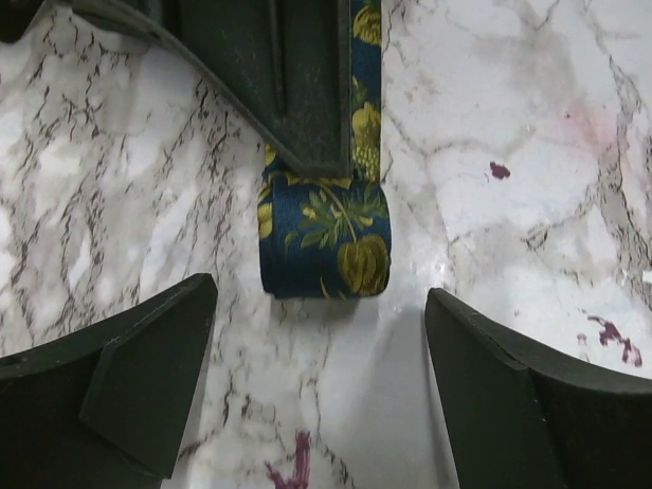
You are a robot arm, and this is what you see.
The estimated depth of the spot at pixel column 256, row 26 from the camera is 13.6 centimetres.
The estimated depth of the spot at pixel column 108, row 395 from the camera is 7.8 centimetres.
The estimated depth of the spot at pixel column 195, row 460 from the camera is 13.6 centimetres.
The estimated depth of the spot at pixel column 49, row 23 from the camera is 18.7 centimetres.
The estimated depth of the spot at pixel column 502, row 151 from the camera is 18.4 centimetres.
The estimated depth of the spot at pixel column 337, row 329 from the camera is 15.3 centimetres.
